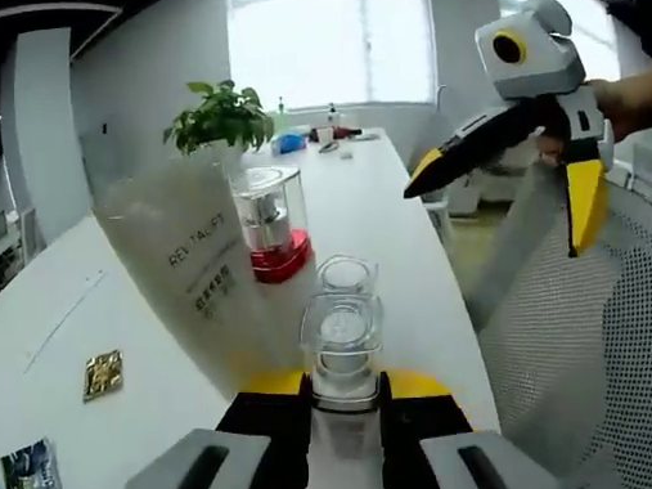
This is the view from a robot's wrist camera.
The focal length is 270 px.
Depth of point x=363, y=53 from the viewer? Answer in a sentence. From the lens, point x=363, y=53 is about 6.1 feet away.
Of the two, point x=464, y=250 and point x=531, y=297, which one is farther back? Answer in a sentence. Of point x=464, y=250 and point x=531, y=297, the camera is farther from point x=464, y=250.
Checking: how far is point x=521, y=272 from my camera right now? Answer in a sentence. In camera coordinates, point x=521, y=272 has a depth of 0.7 feet.
Not the pixel distance, the real one: how far is point x=518, y=175 from point x=234, y=40? Answer in a sentence. The real-world distance between point x=518, y=175 and point x=234, y=40 is approximately 9.4 feet.
I'd like the distance from the camera to point x=518, y=175. Answer in a sentence. The estimated depth of point x=518, y=175 from the camera is 6.4 feet.
closer one? point x=234, y=40 / point x=571, y=252
Answer in a sentence. Between point x=234, y=40 and point x=571, y=252, the one that comes first in depth is point x=571, y=252.
